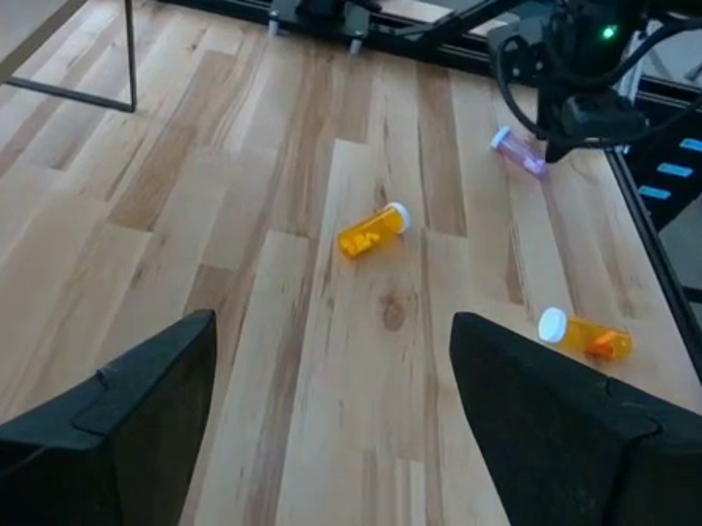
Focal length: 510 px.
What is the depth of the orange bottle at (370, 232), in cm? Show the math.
True size ≈ 6.5 cm
Edges: (342, 250), (406, 212)
Size in the image = √((406 − 342)² + (250 − 212)²) = 74 px
Depth = focal length × true size ÷ size in the image = 510 × 6.5 ÷ 74 = 44.8 cm
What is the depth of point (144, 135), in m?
0.477
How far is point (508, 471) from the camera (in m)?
0.084
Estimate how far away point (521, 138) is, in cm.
57.2
